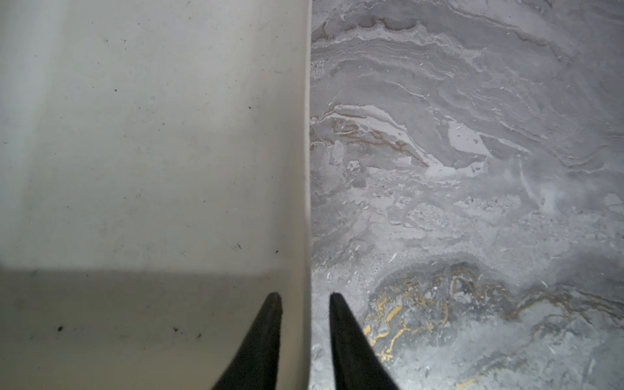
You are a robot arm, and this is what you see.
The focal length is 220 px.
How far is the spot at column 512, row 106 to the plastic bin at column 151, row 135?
Approximately 279 millimeters
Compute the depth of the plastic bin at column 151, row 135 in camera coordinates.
Approximately 164 millimeters
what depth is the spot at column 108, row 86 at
Approximately 171 millimeters
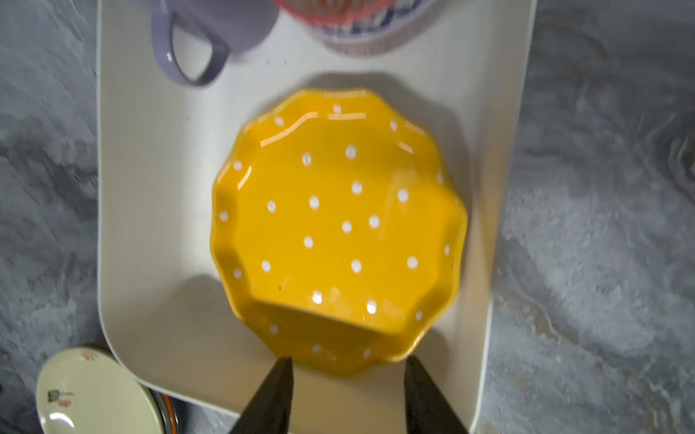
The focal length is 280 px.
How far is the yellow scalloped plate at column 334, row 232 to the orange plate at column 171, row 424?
Approximately 244 millimeters
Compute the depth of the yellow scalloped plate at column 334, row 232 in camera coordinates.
Approximately 215 millimeters
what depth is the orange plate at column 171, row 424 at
Approximately 267 millimeters
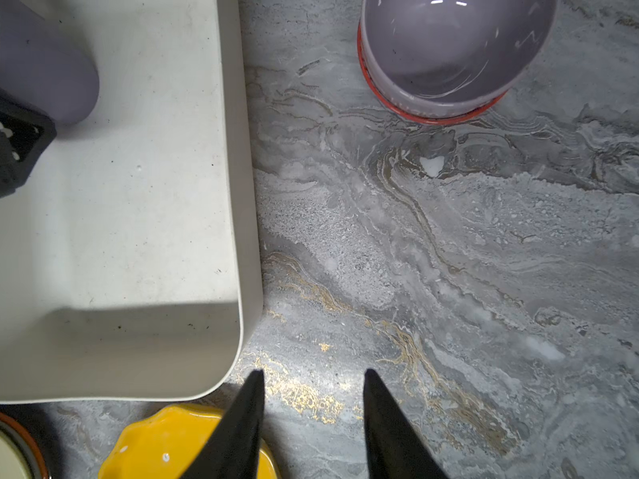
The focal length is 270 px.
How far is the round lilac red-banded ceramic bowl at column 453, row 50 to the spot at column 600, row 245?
Approximately 200 millimeters
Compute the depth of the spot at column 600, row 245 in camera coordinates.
Approximately 237 millimeters
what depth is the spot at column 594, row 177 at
Approximately 236 millimeters
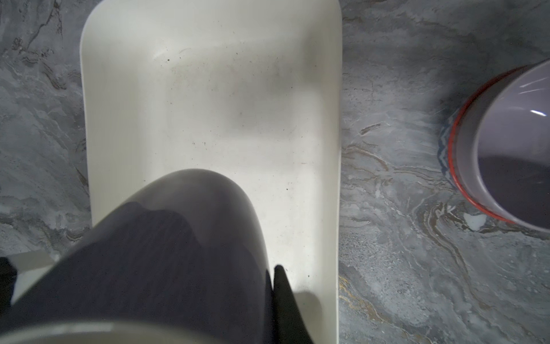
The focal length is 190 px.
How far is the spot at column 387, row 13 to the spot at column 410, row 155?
Approximately 150 millimeters
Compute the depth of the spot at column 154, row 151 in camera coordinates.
Approximately 275 millimeters
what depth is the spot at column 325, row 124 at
Approximately 233 millimeters
